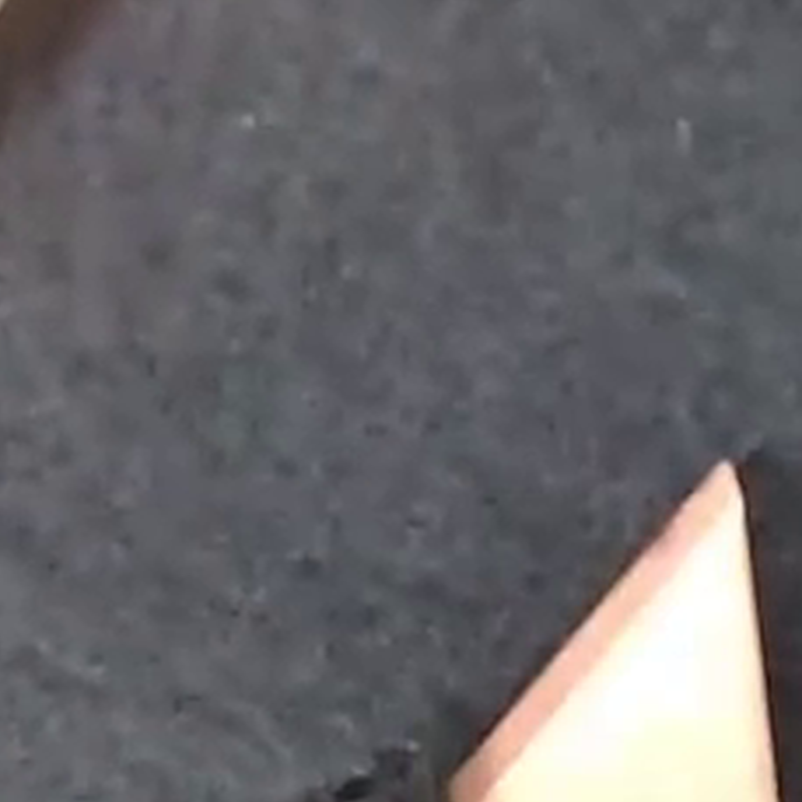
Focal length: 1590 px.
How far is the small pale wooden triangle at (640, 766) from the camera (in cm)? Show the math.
True size: about 2.5 cm
Edge pixels: (449, 789), (773, 751)
Size in pixels = sqrt((773 - 449)^2 + (789 - 751)^2) = 326 px
Depth = focal length * true size / size in pixels = 1590 * 2.5 / 326 = 12.2 cm
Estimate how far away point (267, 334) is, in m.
0.107
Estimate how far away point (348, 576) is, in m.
0.115
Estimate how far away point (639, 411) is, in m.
0.108
